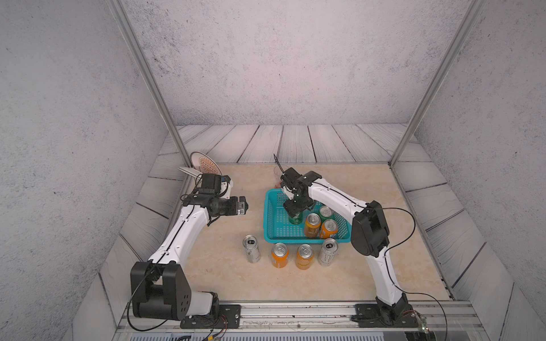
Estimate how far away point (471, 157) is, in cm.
76.3
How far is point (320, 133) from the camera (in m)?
1.11
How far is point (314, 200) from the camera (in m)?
0.68
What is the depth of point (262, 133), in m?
1.11
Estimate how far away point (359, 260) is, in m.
0.87
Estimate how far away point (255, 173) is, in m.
1.19
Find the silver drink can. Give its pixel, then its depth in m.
(250, 242), 0.778 m
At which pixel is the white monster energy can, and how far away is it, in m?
(328, 251), 0.762 m
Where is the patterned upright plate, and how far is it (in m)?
(200, 162), 1.059 m
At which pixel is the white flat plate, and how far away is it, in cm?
(190, 172), 92.0 cm
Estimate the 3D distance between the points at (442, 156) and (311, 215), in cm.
60.2
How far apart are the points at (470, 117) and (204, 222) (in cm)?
95.6
